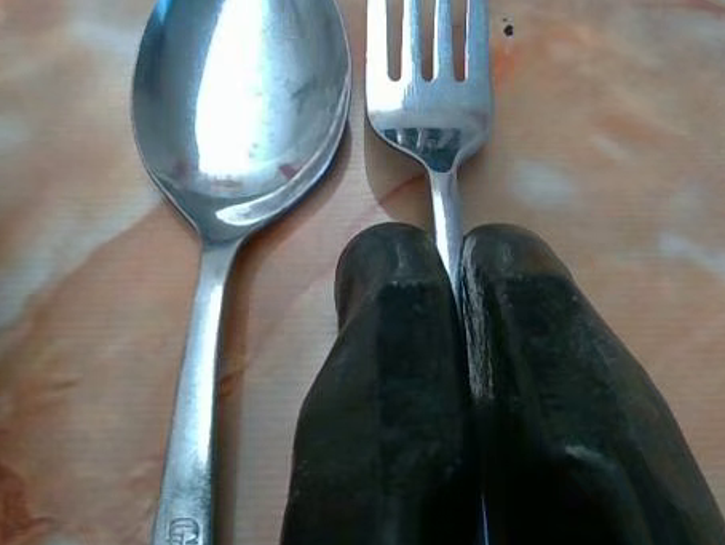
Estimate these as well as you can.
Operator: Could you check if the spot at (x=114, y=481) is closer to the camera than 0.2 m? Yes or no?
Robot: yes
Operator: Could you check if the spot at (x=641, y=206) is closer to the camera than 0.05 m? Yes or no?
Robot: no
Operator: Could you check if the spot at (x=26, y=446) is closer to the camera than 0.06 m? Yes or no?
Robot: no
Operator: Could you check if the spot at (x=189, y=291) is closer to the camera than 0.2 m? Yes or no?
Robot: yes
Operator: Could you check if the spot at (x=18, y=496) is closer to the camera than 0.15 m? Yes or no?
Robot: yes
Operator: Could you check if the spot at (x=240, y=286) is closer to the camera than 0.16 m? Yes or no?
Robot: yes
